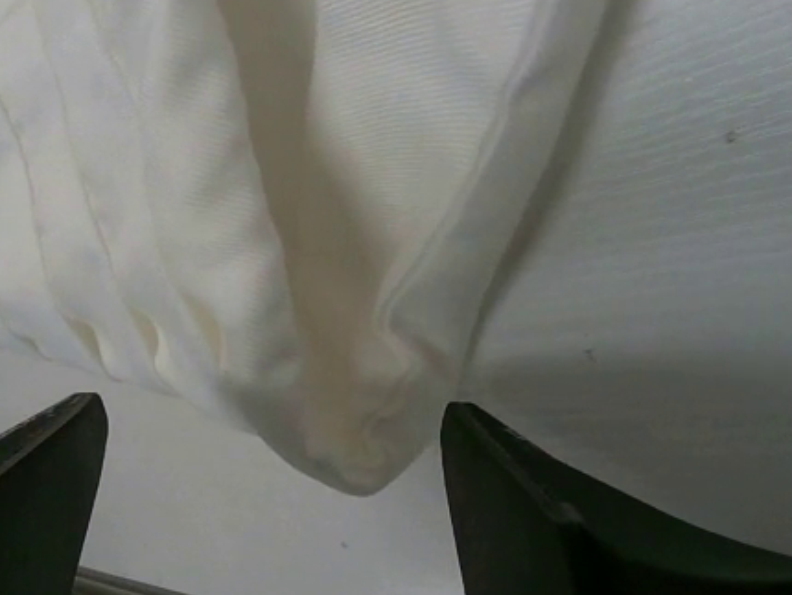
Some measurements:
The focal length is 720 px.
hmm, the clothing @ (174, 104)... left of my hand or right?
Left.
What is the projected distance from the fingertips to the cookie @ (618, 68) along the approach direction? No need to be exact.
There isn't a cookie in this view.
